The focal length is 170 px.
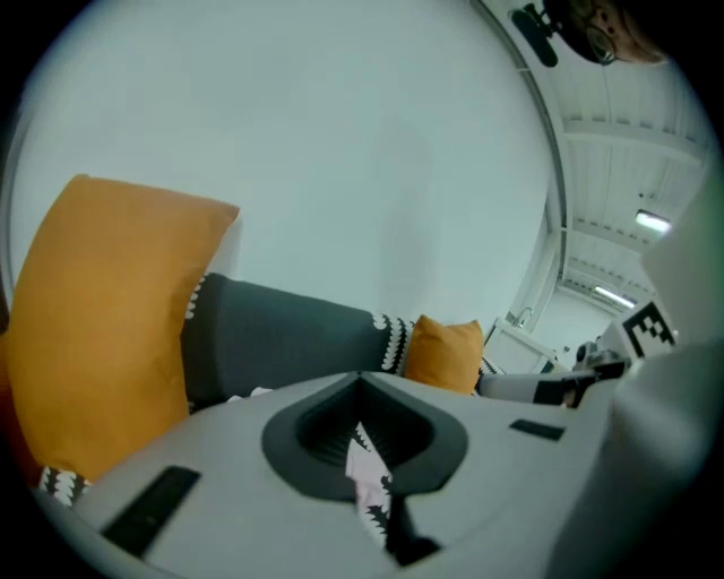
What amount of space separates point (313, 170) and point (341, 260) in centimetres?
21.3

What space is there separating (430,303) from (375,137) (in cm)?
54.2

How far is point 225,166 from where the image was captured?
23.4 centimetres

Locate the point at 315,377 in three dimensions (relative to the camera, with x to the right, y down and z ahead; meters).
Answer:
(-0.110, 0.204, 0.364)

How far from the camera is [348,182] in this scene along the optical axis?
35.3 centimetres

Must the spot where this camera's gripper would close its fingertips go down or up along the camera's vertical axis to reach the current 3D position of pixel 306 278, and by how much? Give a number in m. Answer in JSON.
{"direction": "up", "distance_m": 0.079}

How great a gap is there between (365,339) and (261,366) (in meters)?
0.251

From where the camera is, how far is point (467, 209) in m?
0.541

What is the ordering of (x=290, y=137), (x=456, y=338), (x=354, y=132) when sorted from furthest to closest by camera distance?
(x=456, y=338) → (x=354, y=132) → (x=290, y=137)

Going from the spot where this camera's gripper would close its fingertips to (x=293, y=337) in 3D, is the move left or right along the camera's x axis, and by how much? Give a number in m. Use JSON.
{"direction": "left", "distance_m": 0.151}

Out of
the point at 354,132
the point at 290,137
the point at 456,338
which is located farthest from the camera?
the point at 456,338

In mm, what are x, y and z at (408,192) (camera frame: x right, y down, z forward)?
(128, -267, 423)

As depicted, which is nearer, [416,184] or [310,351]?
[310,351]

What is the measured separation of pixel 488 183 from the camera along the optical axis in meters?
0.554

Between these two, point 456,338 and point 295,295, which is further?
point 456,338

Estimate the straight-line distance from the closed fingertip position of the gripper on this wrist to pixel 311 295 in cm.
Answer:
31.3

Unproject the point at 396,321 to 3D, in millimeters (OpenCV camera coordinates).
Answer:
(103, 96, 503)

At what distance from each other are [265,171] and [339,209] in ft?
0.584

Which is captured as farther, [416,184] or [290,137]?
[416,184]

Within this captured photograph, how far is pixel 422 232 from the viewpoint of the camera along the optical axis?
0.483 metres

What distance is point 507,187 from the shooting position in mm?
625

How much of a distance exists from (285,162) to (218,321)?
0.337 meters

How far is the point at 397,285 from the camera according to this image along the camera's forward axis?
1.652ft

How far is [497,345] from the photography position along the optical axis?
0.986 meters

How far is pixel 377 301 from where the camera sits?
1.596 feet

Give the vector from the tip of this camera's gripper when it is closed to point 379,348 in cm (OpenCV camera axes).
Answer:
(3.9, 11.0, 34.5)

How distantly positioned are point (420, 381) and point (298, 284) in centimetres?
37.7
